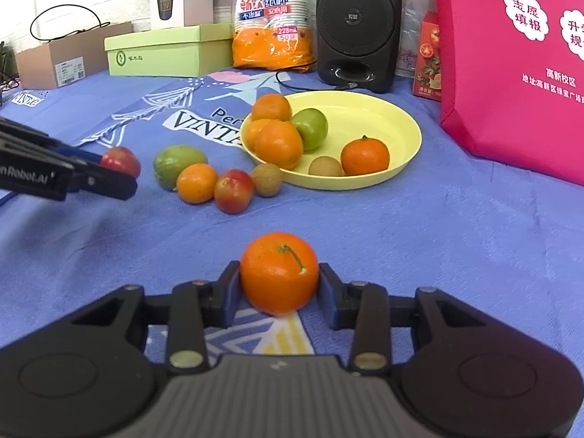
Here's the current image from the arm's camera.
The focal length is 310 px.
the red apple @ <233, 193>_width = 1.1 inches
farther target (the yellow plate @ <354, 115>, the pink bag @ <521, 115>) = the yellow plate
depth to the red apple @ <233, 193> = 8.7 inches
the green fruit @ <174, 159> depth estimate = 9.8 inches
